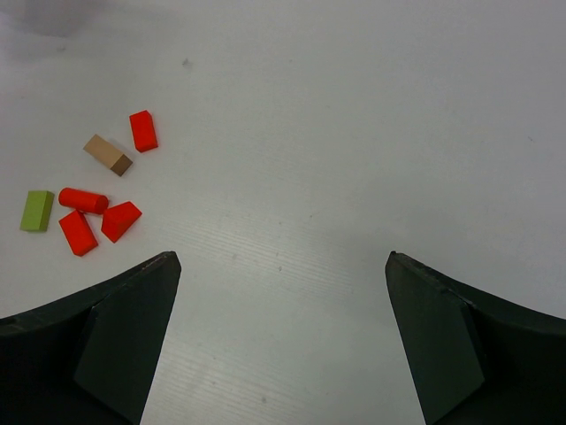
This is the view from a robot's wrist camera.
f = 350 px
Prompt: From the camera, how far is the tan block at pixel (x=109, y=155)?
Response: 41.4cm

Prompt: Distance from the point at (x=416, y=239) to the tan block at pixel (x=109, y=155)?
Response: 36.5cm

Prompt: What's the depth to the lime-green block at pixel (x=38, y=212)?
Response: 41.5cm

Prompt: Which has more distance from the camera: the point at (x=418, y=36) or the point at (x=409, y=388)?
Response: The point at (x=418, y=36)

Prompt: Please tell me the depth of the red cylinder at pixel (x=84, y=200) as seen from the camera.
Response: 40.2cm

